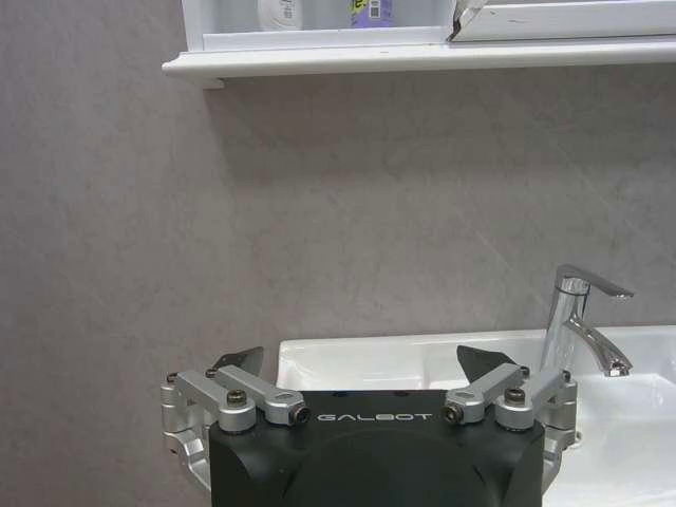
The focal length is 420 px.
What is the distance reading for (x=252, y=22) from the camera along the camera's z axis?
1.668 feet

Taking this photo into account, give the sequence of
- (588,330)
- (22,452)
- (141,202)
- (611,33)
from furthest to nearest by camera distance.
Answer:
(22,452) → (141,202) → (588,330) → (611,33)

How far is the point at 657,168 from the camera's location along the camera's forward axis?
0.576 meters

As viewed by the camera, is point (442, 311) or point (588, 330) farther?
point (442, 311)

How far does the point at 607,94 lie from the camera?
0.547 metres

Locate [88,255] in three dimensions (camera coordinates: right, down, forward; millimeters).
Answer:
(-365, -6, 602)

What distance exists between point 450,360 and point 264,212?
0.352m

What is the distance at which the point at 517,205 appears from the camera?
0.588 meters

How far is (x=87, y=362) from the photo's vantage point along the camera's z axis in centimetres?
65.4

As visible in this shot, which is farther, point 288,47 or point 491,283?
point 491,283

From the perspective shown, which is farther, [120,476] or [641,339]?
[120,476]

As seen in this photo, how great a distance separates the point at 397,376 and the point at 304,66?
431 mm

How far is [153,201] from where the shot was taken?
0.579 meters

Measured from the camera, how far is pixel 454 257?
60.9 cm

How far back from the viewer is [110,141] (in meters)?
0.556

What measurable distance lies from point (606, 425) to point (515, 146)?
0.392m

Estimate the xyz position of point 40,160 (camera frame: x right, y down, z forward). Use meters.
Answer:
(-0.406, -0.136, 0.562)

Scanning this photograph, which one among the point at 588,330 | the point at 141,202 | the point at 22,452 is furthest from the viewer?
the point at 22,452

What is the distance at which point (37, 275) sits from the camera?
61.0cm

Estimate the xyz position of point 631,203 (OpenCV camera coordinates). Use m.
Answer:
(0.418, -0.080, 0.590)

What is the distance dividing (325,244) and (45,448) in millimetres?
598

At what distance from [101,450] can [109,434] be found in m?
0.037

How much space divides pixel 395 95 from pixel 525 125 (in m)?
0.180
